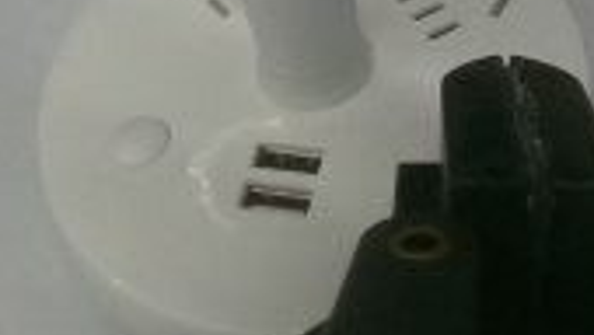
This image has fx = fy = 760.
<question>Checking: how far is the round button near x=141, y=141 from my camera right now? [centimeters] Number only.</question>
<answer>15.7</answer>
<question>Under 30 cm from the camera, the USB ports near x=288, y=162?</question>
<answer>yes</answer>
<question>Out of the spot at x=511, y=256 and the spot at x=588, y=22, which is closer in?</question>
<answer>spot at x=511, y=256</answer>
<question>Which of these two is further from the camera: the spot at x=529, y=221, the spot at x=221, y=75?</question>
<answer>spot at x=221, y=75</answer>
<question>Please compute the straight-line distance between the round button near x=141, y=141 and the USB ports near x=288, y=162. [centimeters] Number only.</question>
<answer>3.0</answer>
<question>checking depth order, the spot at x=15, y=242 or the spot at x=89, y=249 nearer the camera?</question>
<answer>spot at x=89, y=249</answer>
